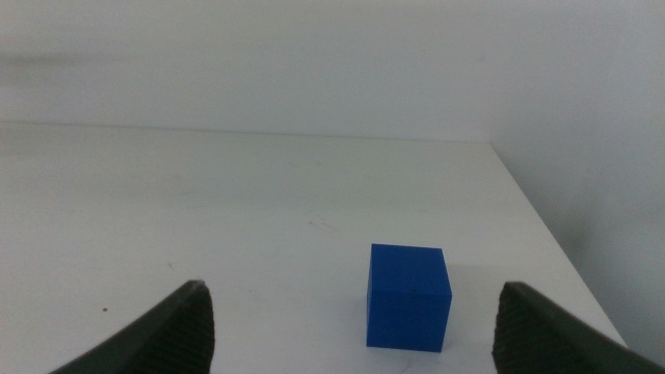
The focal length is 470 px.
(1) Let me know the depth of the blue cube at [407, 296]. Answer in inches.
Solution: 11.3 in
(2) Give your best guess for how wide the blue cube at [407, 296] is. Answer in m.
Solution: 0.051 m
